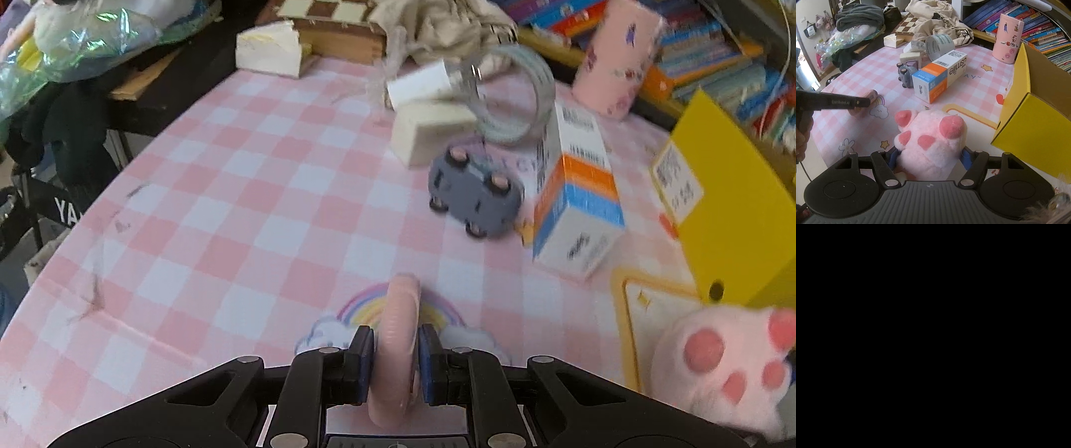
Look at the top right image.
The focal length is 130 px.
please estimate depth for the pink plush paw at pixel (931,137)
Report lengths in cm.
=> 10.5cm
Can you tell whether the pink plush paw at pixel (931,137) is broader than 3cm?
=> no
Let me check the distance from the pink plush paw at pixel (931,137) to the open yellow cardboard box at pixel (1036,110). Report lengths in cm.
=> 11.6cm
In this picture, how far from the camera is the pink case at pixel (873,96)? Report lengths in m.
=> 0.250m
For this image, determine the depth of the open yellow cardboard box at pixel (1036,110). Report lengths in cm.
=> 10.2cm
